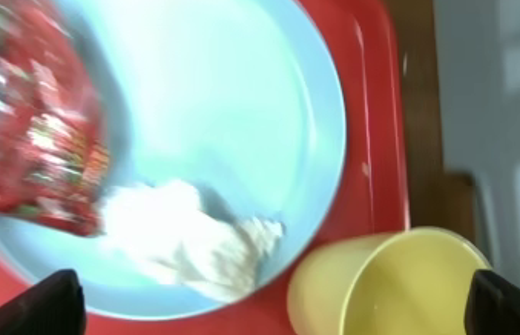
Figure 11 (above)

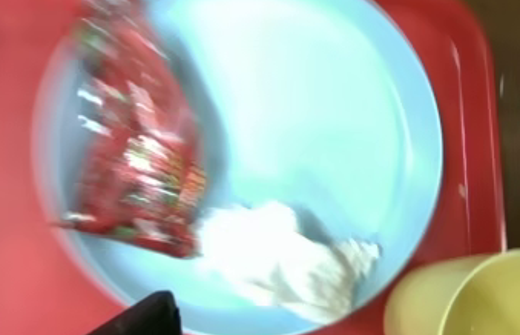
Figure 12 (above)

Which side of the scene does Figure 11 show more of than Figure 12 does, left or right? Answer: Right
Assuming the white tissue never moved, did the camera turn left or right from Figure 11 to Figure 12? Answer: Left
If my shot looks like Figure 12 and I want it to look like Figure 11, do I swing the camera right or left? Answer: Right
